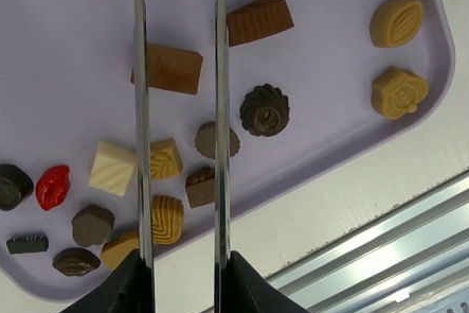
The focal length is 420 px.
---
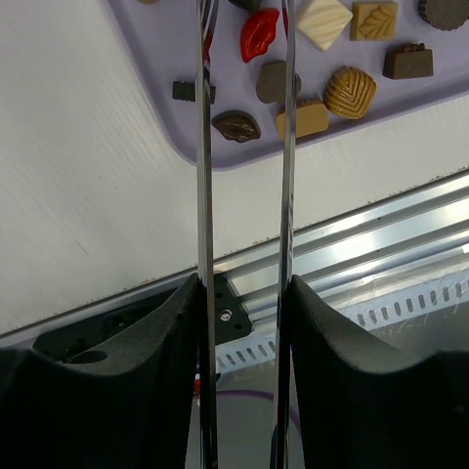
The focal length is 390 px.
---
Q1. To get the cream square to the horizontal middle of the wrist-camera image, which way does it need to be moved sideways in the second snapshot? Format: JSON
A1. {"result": "left"}

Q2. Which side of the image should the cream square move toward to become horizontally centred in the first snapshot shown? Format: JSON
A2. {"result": "right"}

